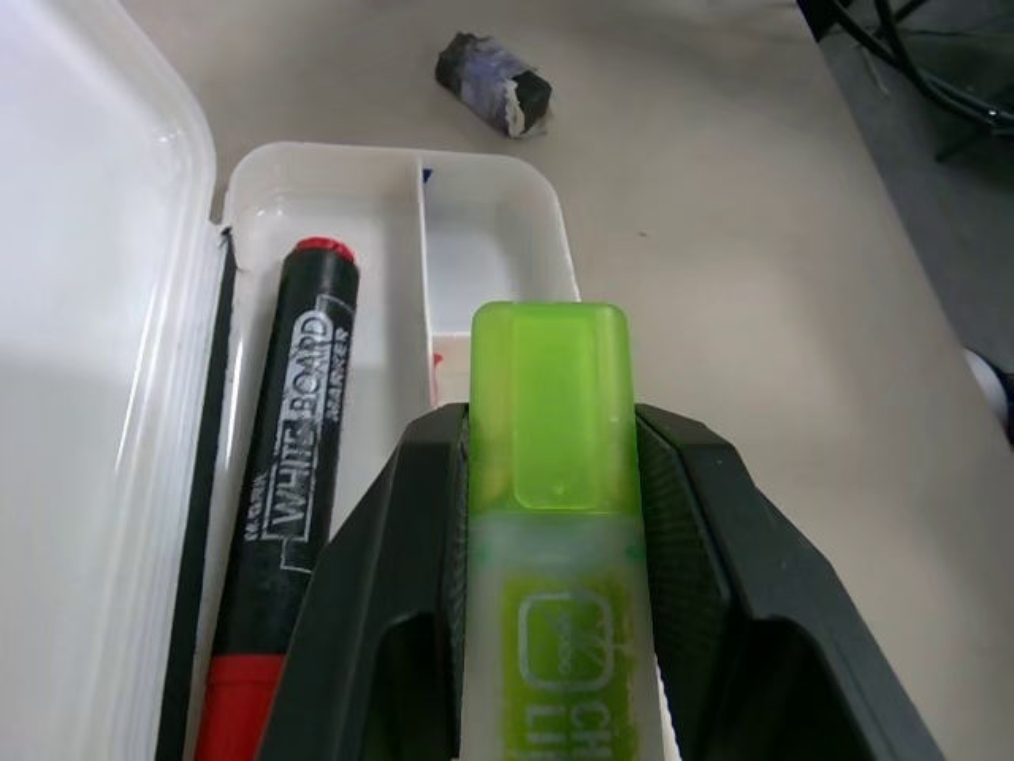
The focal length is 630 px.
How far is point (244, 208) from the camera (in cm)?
16.3
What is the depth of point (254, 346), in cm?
15.0
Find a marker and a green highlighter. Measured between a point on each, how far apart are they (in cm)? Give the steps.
Marker: at (282, 516), depth ≈ 12.0 cm
Green highlighter: at (561, 685), depth ≈ 7.4 cm
Difference in the image plane ≈ 5.1 cm
Depth difference = 12.0 - 7.4 = 4.6 cm
Straight-line distance = √(difference in the image plane² + depth difference²) = √(5.1² + 4.6²) = 6.9 cm
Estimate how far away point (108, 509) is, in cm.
10.4
